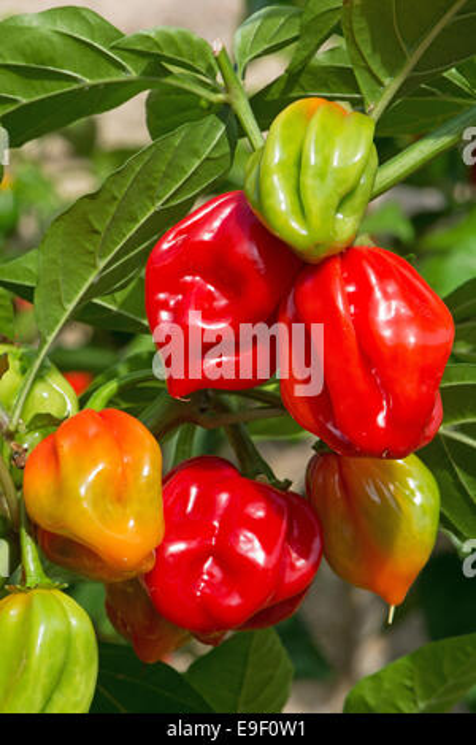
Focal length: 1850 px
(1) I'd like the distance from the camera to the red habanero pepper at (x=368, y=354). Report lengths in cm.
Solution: 41.4 cm, roughly.
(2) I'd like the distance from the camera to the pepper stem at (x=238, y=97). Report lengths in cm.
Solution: 46.4 cm, roughly.
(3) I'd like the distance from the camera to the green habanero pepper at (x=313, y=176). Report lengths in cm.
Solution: 40.5 cm, roughly.
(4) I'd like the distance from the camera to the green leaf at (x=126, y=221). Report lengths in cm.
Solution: 45.6 cm, roughly.
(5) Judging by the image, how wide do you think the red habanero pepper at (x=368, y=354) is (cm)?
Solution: Around 3.8 cm, I'd say.
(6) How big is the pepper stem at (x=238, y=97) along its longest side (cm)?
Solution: 2.9 cm.
